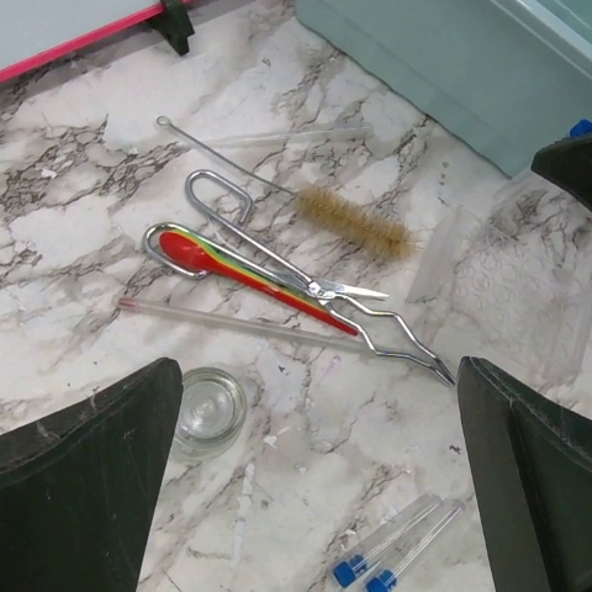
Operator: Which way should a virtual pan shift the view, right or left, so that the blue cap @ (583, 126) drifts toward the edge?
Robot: left
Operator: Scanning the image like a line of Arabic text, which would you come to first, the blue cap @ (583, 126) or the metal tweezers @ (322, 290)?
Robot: the blue cap
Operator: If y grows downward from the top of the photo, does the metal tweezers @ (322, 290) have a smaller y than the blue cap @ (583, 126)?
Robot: no
